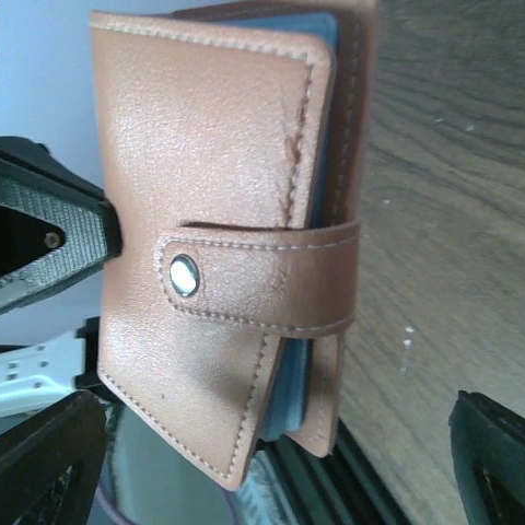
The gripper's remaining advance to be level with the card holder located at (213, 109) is 1.7cm.
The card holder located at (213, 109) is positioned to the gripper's left.
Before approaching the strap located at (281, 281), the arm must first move 0.0cm right and 3.4cm up.
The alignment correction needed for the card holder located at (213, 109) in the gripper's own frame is 1.3cm left and 6.3cm up.
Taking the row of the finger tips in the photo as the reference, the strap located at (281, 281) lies above it.
